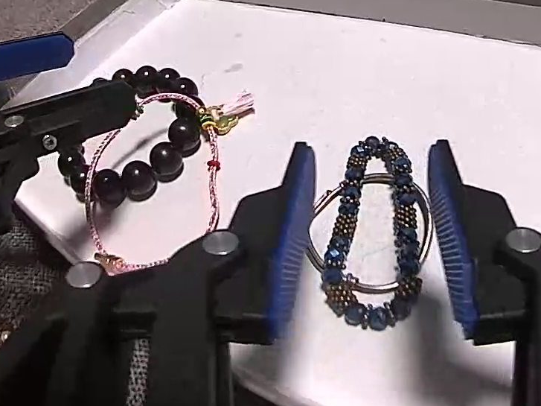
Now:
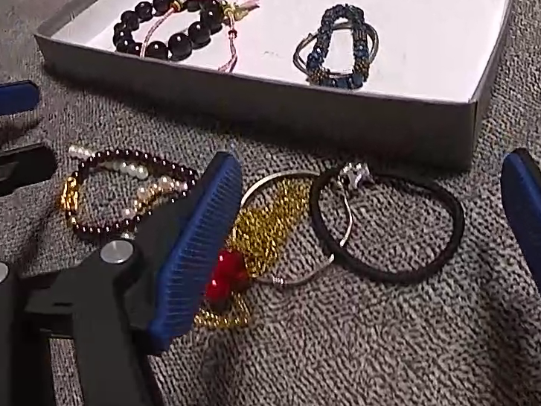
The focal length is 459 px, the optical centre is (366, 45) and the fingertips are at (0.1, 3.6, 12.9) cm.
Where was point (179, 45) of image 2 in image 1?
[137, 180]
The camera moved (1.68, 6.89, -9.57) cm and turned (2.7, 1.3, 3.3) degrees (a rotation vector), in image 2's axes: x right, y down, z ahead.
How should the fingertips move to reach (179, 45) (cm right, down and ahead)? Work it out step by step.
Same point in image 1: (137, 180)
Lens distortion: too large to triangulate
Depth by eye: about 25.8 cm
Right of the camera: about -11.1 cm
Down from the camera: about 0.0 cm
From the fingertips = (right, down, depth) - fingertips = (-11.1, 0.0, 25.8) - (0.1, 3.6, 12.9) = (-11.2, -3.6, 12.9) cm
If I closed now, would that point be between the fingertips? no
